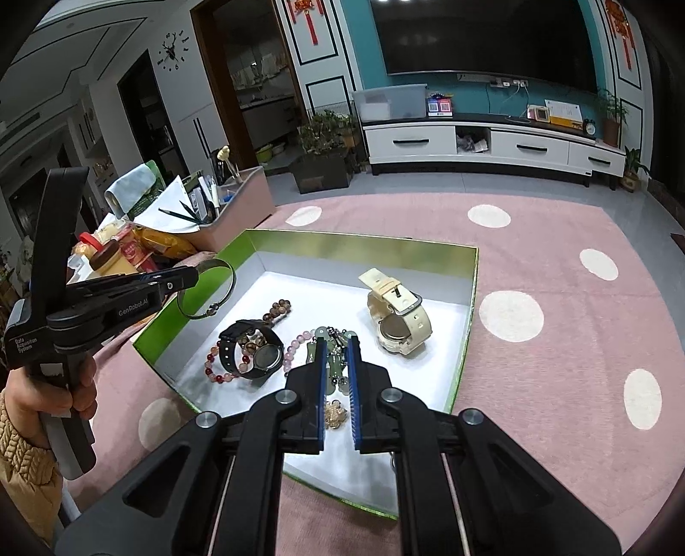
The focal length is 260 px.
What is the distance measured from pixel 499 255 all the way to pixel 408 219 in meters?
0.157

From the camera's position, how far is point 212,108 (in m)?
1.986

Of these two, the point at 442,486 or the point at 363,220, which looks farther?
the point at 363,220

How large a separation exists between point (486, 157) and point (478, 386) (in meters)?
1.713

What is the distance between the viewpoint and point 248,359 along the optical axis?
0.252 meters

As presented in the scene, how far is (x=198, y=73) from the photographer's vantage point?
1720 millimetres

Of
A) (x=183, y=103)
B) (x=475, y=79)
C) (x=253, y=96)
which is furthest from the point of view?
(x=253, y=96)

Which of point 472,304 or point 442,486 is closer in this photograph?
point 442,486

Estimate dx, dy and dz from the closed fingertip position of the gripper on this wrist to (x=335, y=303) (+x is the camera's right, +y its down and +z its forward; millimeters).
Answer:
(-6, -8, 160)

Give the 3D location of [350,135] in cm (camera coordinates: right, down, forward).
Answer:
(8.3, -103.5, 171.7)

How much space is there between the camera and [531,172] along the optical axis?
4.363 feet

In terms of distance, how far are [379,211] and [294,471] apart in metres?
0.390

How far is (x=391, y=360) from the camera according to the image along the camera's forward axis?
0.727 ft

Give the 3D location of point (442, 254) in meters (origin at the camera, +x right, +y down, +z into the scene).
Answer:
(0.091, -0.021, 0.219)

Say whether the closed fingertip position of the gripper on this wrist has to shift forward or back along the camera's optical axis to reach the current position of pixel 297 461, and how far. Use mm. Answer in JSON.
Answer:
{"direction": "forward", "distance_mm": 37}

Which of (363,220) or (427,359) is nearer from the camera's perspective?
(427,359)

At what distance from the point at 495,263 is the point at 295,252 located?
243 millimetres

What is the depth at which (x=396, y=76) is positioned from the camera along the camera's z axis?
1458mm

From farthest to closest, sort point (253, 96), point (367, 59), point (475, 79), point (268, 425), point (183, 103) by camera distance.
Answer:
point (253, 96) > point (183, 103) > point (367, 59) > point (475, 79) > point (268, 425)

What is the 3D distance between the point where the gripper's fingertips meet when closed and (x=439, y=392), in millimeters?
113

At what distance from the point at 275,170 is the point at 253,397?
268.5cm

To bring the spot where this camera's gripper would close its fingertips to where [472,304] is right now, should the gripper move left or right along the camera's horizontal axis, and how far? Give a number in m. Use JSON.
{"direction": "right", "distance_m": 0.087}

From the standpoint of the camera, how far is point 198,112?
6.701 ft

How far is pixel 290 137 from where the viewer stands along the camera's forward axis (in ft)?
11.143

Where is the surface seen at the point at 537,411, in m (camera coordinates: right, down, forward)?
(0.158, 0.107, 0.145)

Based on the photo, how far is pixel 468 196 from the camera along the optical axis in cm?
40.3

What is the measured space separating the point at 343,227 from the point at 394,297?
0.244 meters
